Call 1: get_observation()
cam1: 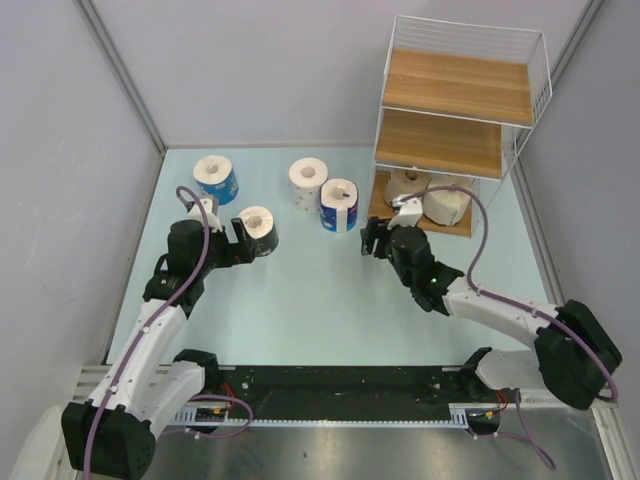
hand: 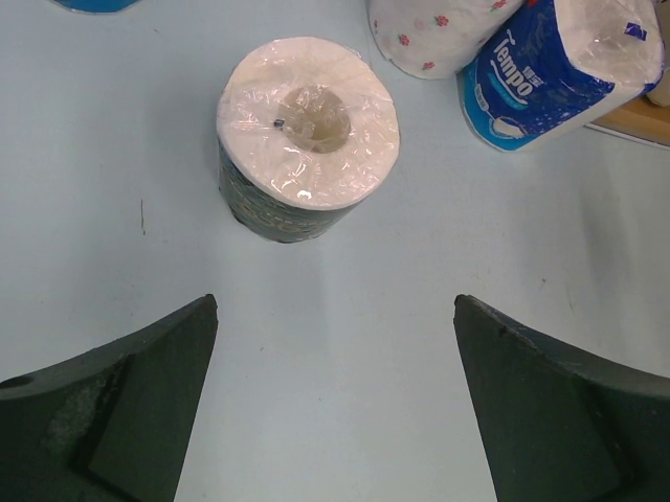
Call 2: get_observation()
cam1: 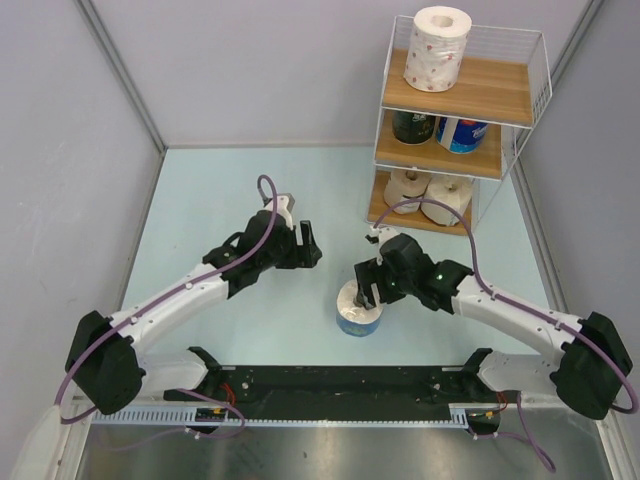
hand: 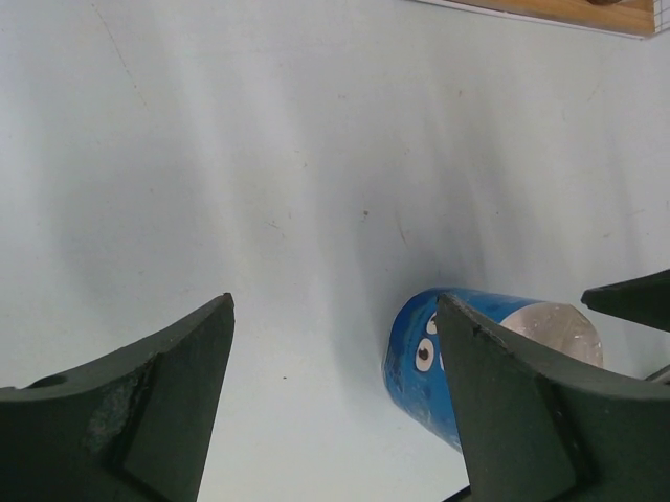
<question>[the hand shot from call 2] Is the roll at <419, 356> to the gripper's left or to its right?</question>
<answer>Pretty sure it's right.</answer>
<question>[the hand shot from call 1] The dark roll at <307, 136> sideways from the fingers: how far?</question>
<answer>Looks like 1.4 centimeters left.</answer>
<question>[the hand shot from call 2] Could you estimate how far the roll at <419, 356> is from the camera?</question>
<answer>Maybe 27.7 centimeters.</answer>
